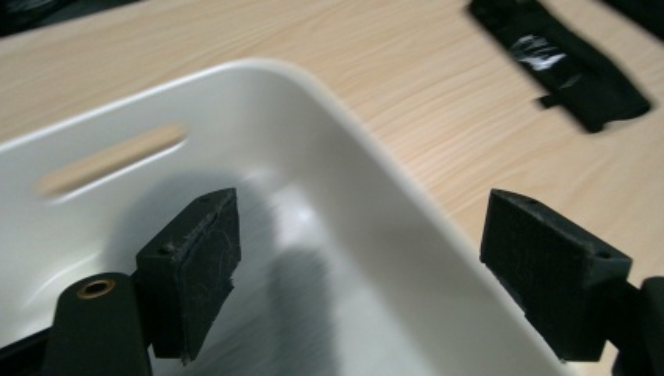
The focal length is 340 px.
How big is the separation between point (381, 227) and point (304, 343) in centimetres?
8.5

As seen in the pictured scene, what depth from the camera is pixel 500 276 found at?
9.0 cm

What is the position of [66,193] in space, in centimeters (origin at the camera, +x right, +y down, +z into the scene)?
(-13.9, 0.3, 17.7)

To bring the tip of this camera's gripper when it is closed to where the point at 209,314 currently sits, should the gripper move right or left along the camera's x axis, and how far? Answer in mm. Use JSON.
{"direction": "left", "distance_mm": 37}

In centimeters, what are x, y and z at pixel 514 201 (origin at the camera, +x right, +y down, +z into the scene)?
(4.6, 0.3, 8.6)

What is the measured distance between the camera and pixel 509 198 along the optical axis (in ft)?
0.287

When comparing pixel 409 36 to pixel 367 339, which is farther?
pixel 409 36

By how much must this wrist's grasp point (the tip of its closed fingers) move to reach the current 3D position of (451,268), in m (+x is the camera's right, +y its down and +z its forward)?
(0.048, 0.031, 0.049)

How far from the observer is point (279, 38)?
1.063 feet

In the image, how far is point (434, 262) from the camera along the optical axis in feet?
0.560

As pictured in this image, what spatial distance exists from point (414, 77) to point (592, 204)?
0.598 ft

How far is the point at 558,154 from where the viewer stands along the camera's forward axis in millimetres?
291

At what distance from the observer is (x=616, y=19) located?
39.9 centimetres

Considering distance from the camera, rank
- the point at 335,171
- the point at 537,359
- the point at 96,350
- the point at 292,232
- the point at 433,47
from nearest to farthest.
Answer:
the point at 96,350 → the point at 537,359 → the point at 335,171 → the point at 292,232 → the point at 433,47

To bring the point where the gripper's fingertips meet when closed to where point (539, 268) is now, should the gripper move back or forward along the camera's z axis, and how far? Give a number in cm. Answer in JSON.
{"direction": "back", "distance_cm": 3.7}

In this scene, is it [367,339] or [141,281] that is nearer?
[141,281]

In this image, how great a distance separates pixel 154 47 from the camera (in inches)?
11.91

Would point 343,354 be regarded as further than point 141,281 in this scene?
Yes

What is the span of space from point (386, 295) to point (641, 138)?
0.291m

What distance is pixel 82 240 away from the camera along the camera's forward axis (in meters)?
0.205

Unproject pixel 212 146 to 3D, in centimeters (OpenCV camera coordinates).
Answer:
(-7.3, -2.6, 20.7)

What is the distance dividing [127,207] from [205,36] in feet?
0.614

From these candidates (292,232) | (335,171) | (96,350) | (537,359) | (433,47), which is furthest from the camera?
(433,47)

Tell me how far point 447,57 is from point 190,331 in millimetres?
342

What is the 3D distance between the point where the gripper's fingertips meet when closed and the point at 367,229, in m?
0.098

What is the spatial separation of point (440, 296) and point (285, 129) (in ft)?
0.423

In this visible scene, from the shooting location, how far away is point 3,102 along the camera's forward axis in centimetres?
26.0
